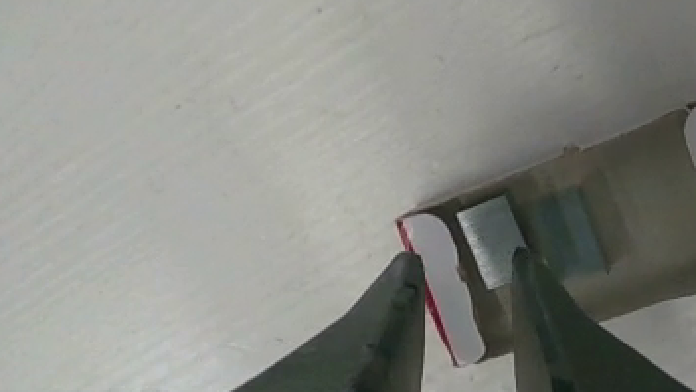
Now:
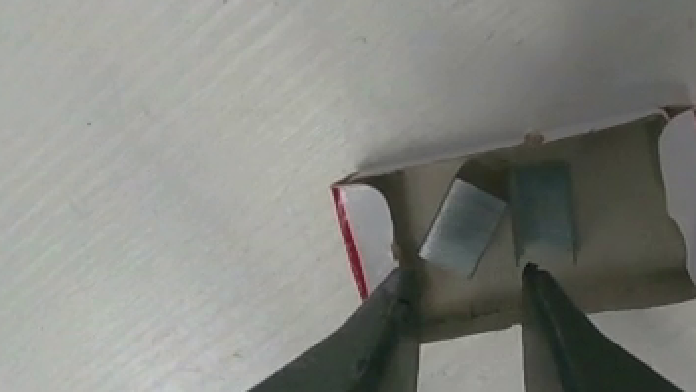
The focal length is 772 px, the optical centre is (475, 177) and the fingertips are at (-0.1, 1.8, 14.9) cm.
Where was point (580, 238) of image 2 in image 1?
[610, 251]
